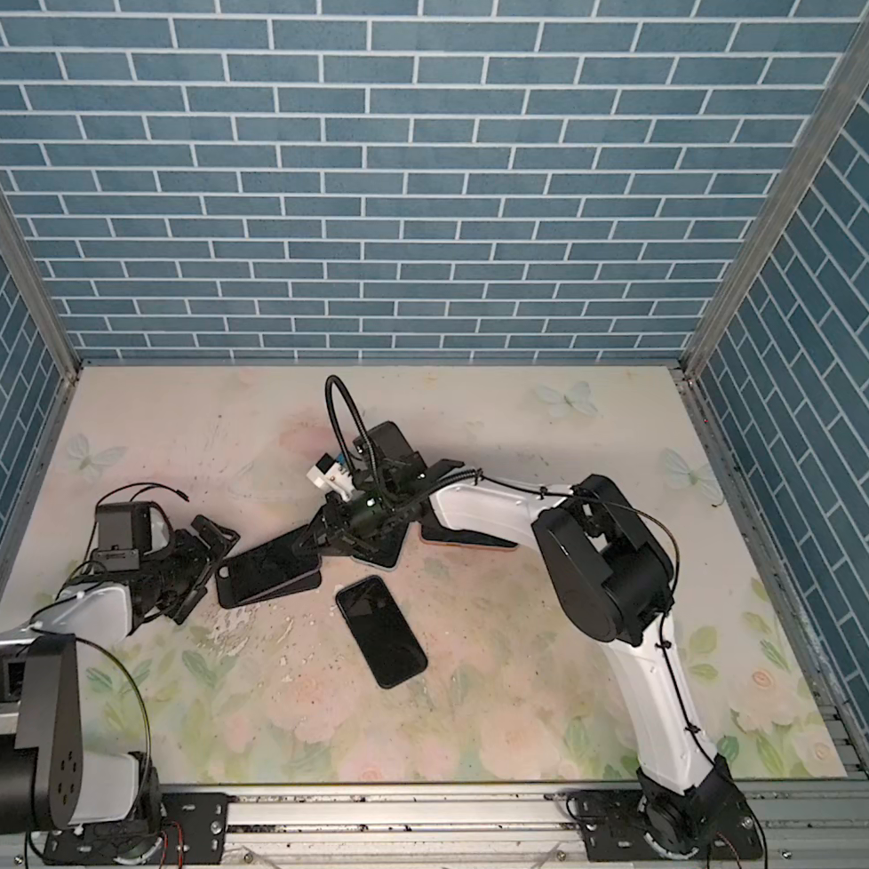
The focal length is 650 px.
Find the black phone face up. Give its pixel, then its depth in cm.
(385, 641), 89.2 cm
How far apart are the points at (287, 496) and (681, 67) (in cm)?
81.7
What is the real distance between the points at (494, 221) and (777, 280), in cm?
45.4
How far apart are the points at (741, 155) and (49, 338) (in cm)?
117.6
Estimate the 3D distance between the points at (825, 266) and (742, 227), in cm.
16.6
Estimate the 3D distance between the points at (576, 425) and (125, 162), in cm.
84.8
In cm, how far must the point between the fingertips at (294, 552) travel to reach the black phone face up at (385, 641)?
17.4
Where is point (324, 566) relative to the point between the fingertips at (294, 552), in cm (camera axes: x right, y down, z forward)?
4.0, 3.1, 5.1
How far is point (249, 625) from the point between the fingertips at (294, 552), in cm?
12.0
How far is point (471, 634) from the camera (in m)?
0.90
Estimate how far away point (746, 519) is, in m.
1.06
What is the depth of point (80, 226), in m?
1.04
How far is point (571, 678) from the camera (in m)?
0.87
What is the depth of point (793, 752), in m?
0.81
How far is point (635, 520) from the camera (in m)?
0.60
